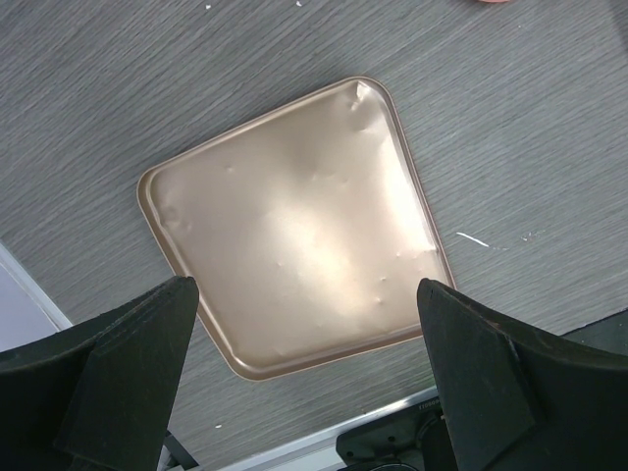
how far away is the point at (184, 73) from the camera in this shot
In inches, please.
Approximately 9.7 in.
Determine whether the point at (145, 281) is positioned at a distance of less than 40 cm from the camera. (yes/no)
yes
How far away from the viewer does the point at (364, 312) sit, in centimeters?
Roughly 29.2 cm from the viewpoint.
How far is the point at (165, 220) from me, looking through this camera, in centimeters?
I'd estimate 28.3 cm.
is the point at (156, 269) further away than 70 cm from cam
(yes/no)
no
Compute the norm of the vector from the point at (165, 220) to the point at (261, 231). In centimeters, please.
About 7.2 cm, straight-line.
